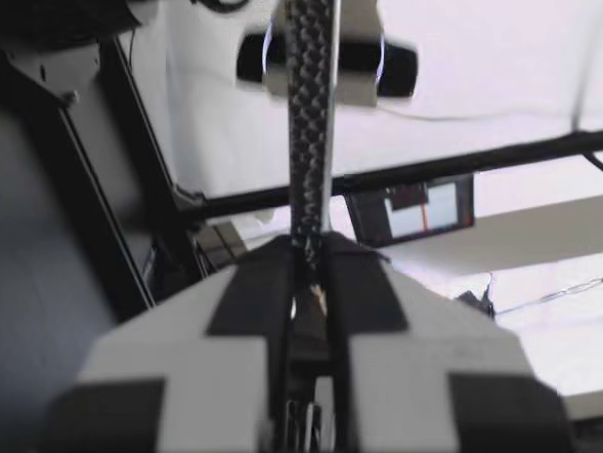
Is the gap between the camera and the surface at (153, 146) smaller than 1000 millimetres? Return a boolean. True
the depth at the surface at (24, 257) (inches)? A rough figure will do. Close to 18 inches.
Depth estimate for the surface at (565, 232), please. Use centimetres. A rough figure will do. Maybe 249 centimetres.
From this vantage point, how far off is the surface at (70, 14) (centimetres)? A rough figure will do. I'd say 45 centimetres.
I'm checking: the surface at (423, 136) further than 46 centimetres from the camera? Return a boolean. True
